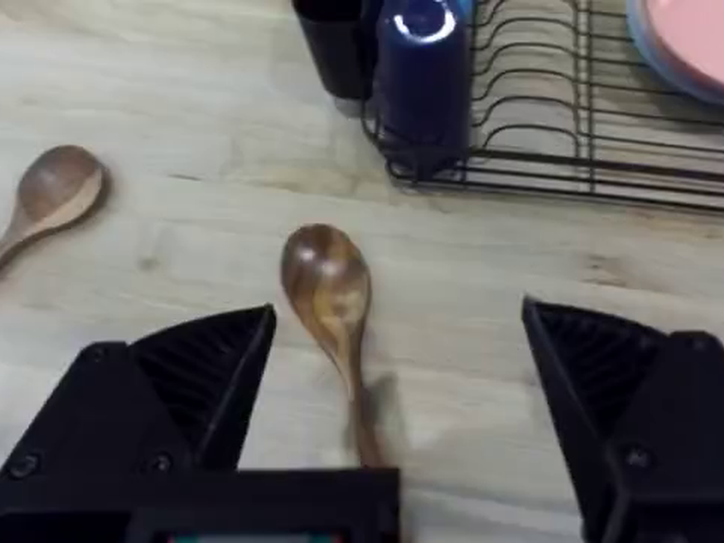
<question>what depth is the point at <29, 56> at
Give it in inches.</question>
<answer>Around 21.5 in</answer>
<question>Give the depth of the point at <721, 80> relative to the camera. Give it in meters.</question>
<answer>Around 0.402 m</answer>
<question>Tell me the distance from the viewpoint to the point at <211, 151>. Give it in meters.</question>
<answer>Around 0.504 m</answer>
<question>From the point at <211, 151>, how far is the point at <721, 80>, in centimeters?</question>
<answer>Around 42.2 cm</answer>
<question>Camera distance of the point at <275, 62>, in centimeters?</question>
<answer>Around 52.9 cm</answer>
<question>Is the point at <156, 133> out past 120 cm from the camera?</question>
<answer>No</answer>
